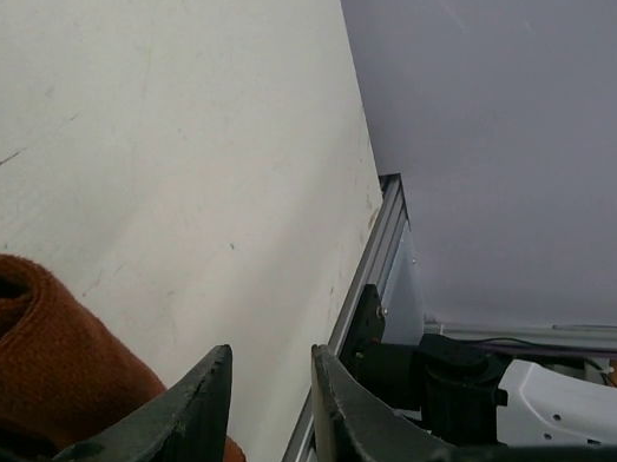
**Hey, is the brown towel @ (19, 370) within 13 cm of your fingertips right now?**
yes

